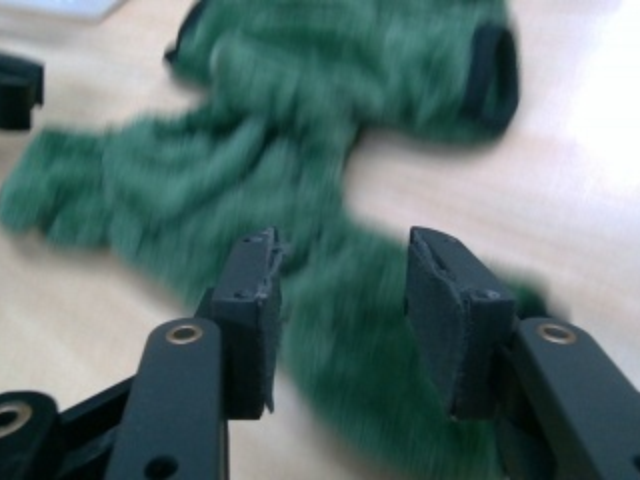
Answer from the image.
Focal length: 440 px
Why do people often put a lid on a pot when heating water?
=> A lid keeps the heat in, so the water boils faster.
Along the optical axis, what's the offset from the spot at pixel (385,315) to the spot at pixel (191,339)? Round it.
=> Approximately -6 cm
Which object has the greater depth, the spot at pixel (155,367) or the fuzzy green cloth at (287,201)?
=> The fuzzy green cloth at (287,201)
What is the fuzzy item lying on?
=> It is lying on a light wood-look surface.
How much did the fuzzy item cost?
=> I can't tell from the photo.
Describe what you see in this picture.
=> A blurry close-up shows a crumpled, fuzzy green fabric item with dark trim on a pale surface, with the dark jaws of a gripper in front of it.
